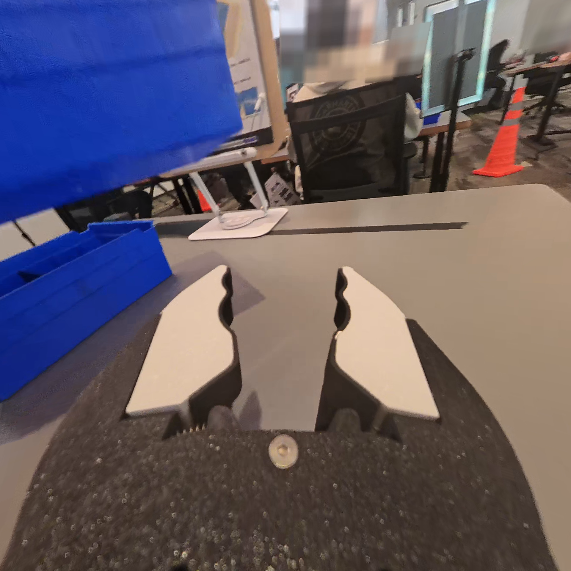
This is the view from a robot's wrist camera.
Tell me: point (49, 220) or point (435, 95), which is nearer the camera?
point (435, 95)
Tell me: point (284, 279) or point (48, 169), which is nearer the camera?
point (48, 169)
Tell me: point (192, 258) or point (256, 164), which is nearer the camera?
point (192, 258)
